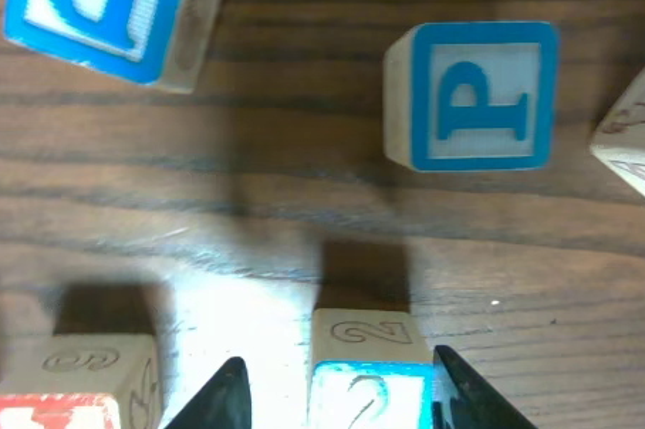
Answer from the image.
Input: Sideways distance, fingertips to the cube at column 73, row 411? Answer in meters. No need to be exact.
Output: Left by 0.06 metres
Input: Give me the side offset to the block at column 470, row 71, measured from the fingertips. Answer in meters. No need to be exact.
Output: Right by 0.03 metres
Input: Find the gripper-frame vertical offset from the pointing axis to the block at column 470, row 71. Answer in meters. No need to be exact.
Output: Up by 0.06 metres
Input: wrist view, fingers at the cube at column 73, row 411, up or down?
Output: Down
